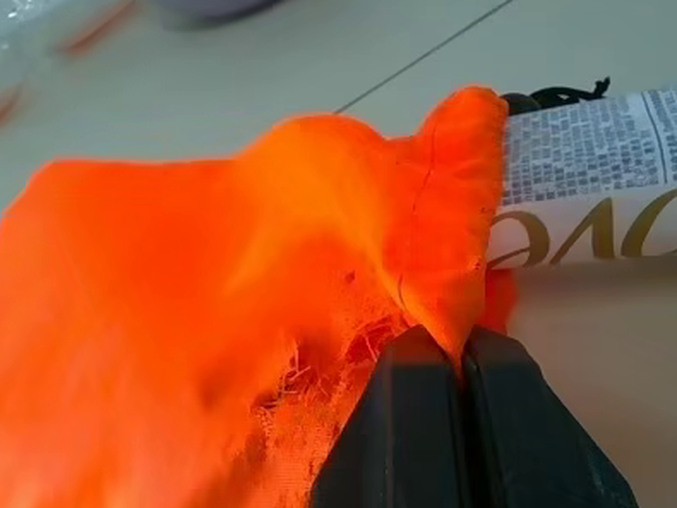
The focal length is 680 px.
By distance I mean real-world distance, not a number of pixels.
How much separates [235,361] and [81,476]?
0.137ft

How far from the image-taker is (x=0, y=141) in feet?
1.329

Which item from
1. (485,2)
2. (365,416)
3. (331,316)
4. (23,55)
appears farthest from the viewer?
(23,55)

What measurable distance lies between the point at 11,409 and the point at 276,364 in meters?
0.071

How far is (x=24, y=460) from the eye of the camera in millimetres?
146

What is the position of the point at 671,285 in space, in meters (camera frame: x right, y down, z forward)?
(0.084, 0.008, 0.165)

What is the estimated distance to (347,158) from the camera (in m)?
0.137

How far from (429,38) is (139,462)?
0.811ft

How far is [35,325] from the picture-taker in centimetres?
16.5

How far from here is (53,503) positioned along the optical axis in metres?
0.143

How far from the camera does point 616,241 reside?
0.467 ft

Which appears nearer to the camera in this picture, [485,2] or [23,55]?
[485,2]

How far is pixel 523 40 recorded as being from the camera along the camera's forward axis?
11.39 inches

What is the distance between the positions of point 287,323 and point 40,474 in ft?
0.215

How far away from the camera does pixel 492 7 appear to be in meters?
0.326

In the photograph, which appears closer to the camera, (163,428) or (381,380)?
(381,380)

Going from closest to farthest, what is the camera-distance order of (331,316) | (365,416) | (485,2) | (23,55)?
(365,416), (331,316), (485,2), (23,55)

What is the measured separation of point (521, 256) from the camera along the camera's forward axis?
143mm

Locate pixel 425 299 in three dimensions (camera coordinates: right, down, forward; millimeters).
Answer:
(12, 6, 94)

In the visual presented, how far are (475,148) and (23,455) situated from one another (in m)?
0.116

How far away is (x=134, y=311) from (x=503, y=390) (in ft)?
0.320

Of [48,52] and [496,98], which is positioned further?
[48,52]

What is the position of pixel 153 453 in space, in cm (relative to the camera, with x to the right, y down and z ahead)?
(-3.6, 3.9, 13.1)
